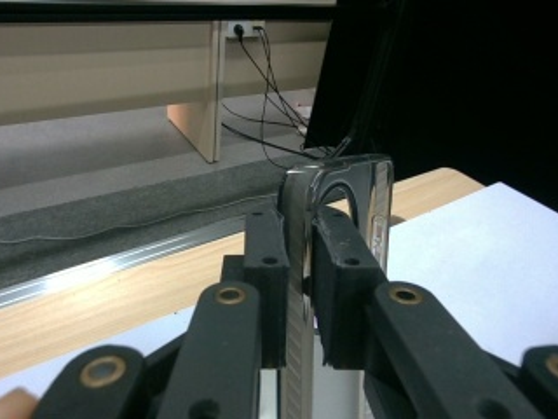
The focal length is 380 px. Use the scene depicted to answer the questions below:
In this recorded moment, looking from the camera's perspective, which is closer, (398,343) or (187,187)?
(398,343)

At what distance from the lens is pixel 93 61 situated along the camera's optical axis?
4.401 feet

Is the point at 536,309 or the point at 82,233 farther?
the point at 82,233

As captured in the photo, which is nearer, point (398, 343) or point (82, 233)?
point (398, 343)

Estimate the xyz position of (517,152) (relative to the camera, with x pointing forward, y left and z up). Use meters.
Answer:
(1.130, -0.695, 0.166)

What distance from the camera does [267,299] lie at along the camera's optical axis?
0.260 feet

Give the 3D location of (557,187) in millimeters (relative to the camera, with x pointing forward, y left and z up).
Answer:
(1061, -760, 60)

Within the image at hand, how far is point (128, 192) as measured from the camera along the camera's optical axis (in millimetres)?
1610

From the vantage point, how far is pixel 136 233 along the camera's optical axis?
142.7 cm

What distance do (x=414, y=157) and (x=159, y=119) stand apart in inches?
57.69

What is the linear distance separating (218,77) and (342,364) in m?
1.661

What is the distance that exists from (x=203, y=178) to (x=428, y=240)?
1.374 metres

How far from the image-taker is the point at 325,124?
1.653 meters

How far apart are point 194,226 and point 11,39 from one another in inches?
34.28

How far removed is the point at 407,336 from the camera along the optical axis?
60 millimetres

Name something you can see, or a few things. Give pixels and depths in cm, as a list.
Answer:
- case (347,187): 12.4 cm

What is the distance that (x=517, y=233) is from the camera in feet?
1.828

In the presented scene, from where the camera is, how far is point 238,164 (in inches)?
74.49
